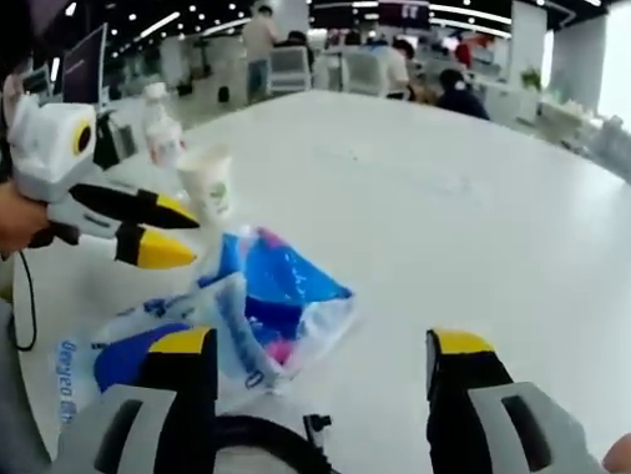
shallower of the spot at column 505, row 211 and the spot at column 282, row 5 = spot at column 505, row 211
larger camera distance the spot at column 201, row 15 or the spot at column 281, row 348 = spot at column 201, row 15
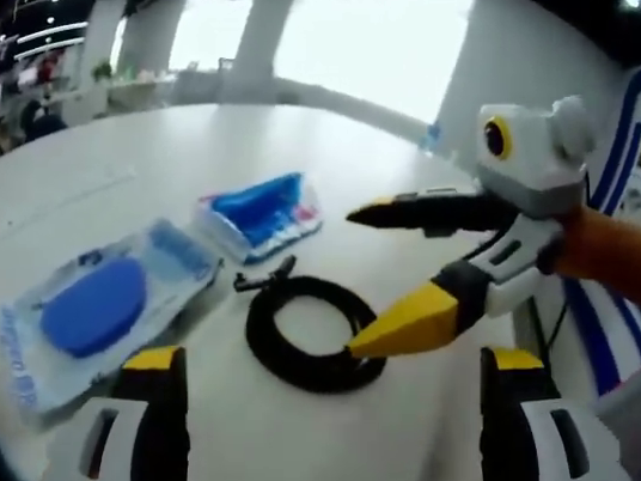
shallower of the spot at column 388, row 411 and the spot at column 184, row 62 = spot at column 388, row 411
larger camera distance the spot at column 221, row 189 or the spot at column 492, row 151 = spot at column 221, row 189
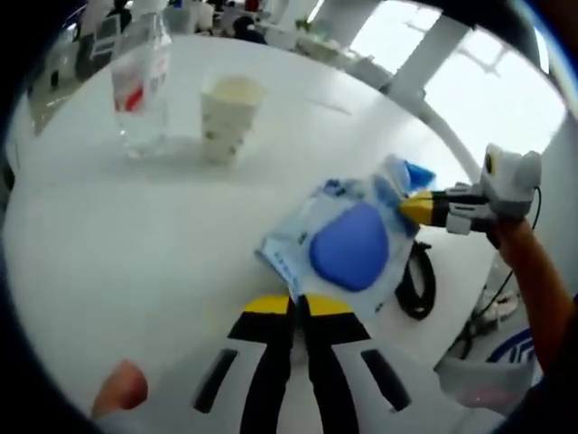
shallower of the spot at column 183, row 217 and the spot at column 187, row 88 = spot at column 183, row 217
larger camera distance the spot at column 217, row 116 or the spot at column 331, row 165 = spot at column 331, row 165
